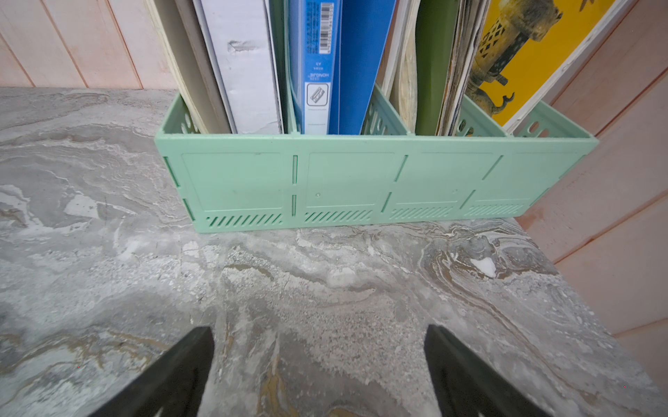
Give me the direct distance from the point at <463, 266> to the mint-green file organizer located at <360, 180>.
Answer: Roughly 123 mm.
If I'm looking through this camera, how far away is the mint-green file organizer located at <360, 180>?
Answer: Roughly 181 mm.
How far does the point at <463, 266> lie from the point of view of this shot?
Answer: Roughly 210 mm.
Could you check if the point at <537, 266> is closer to the camera than 88 mm? Answer yes or no.
Answer: No.
Report the depth value at the point at <82, 229>.
Answer: Roughly 195 mm.
Find the depth of the point at <450, 32>.
Answer: Roughly 166 mm.
